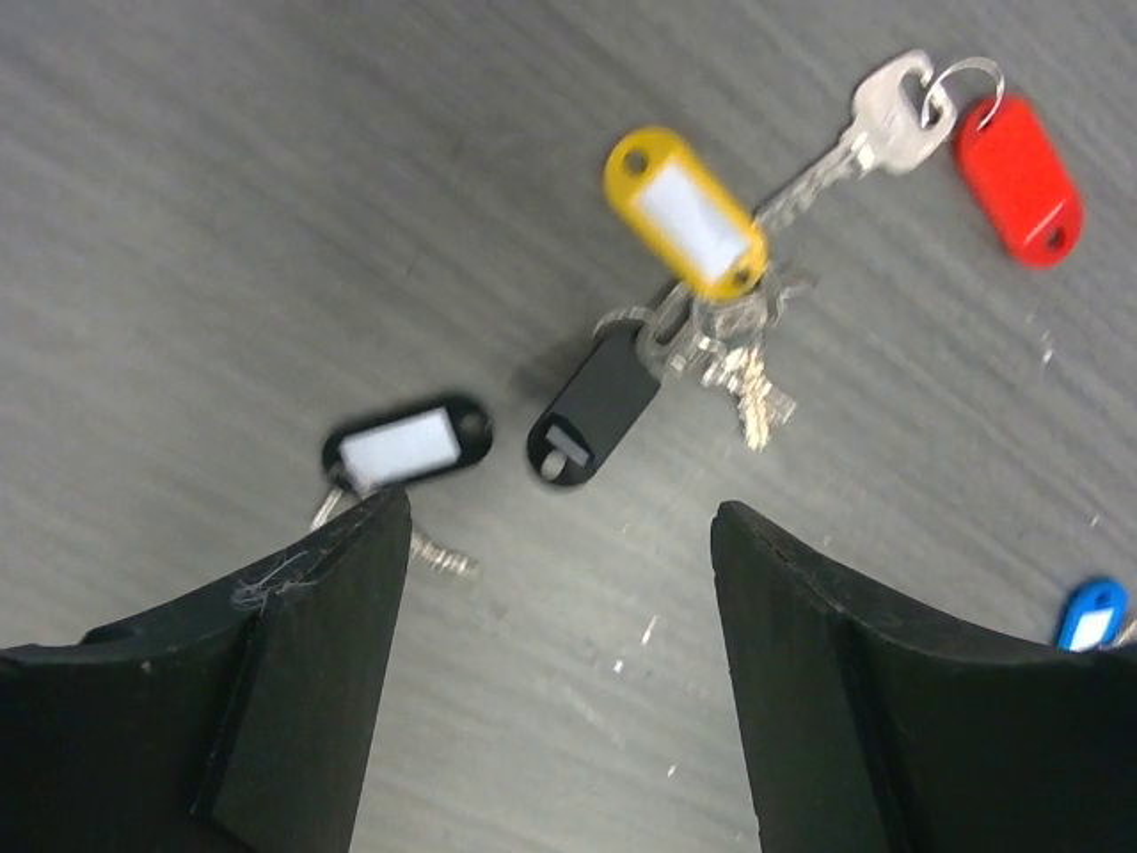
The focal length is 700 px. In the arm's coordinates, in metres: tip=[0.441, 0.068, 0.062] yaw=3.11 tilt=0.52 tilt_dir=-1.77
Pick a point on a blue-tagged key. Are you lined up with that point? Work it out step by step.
Blue-tagged key: at (1091, 621)
Where the gripper would land: (547, 448)
Error right in the picture: about 0.186 m
Error up in the picture: about -0.074 m
Picture right, in the arm's axes = (cos(yaw), sin(yaw)) = (cos(3.11), sin(3.11)) = (-1.000, 0.032)
Picture up, in the arm's axes = (-sin(yaw), cos(yaw)) = (-0.032, -1.000)
Move = error right * picture right + error up * picture up = 0.186 * (-1.000, 0.032) + (-0.074) * (-0.032, -1.000) = (-0.184, 0.080) m
Goal = tip + move = (0.441, 0.068) + (-0.184, 0.080) = (0.257, 0.148) m
Length of the move = sqrt((-0.184)^2 + 0.080^2) = 0.201 m
Lined up (within 0.02 m)? 0.201 >= 0.02, so no
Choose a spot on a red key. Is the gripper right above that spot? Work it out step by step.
Red key: at (1008, 160)
Where the gripper would land: (547, 448)
Error right in the picture: about 0.114 m
Error up in the picture: about 0.071 m
Picture right, in the arm's axes = (cos(yaw), sin(yaw)) = (cos(3.11), sin(3.11)) = (-1.000, 0.032)
Picture up, in the arm's axes = (-sin(yaw), cos(yaw)) = (-0.032, -1.000)
Move = error right * picture right + error up * picture up = 0.114 * (-1.000, 0.032) + 0.071 * (-0.032, -1.000) = (-0.116, -0.067) m
Goal = tip + move = (0.441, 0.068) + (-0.116, -0.067) = (0.325, 0.001) m
Length of the move = sqrt((-0.116)^2 + (-0.067)^2) = 0.134 m
Lined up (within 0.02 m)? 0.134 >= 0.02, so no
